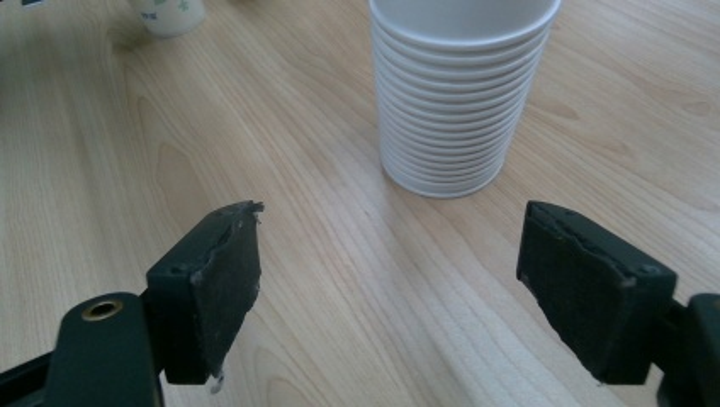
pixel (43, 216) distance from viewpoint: 8.8 inches
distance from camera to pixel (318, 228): 7.9 inches
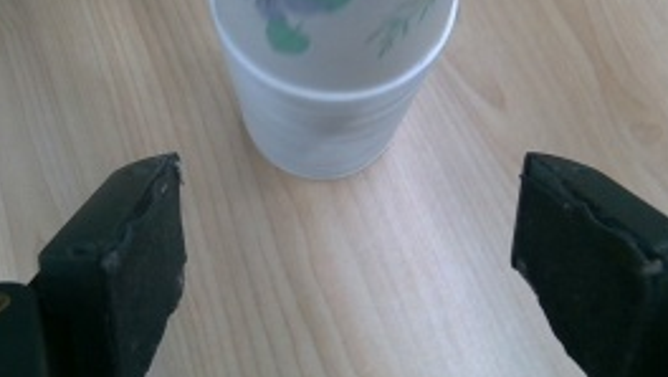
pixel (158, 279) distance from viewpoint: 3.4 inches
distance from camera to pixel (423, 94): 10.4 inches
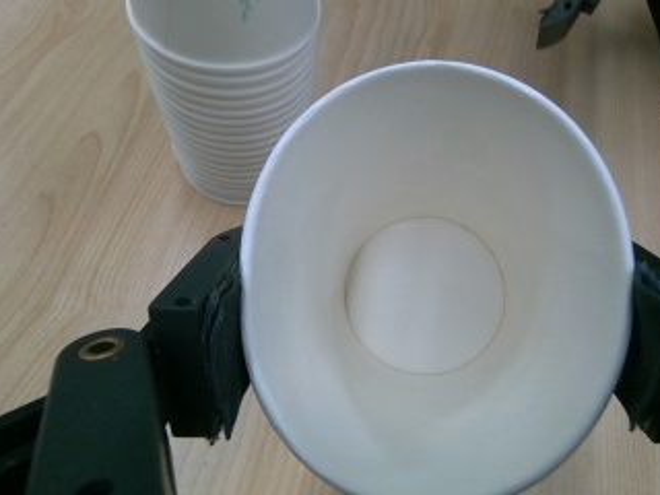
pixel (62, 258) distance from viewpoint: 8.9 inches
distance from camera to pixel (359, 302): 4.9 inches
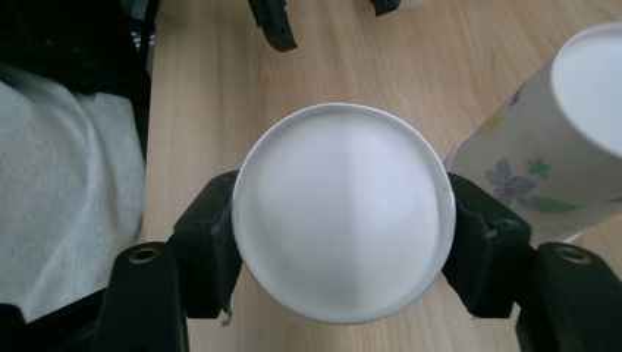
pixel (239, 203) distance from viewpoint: 3.3 inches
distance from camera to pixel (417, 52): 12.6 inches
